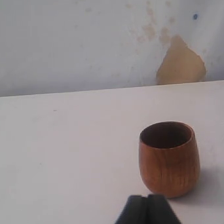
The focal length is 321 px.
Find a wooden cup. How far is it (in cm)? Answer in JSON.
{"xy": [169, 157], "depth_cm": 35.9}
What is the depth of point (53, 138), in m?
0.57
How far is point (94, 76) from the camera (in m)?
0.74
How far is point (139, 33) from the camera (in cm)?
68.1
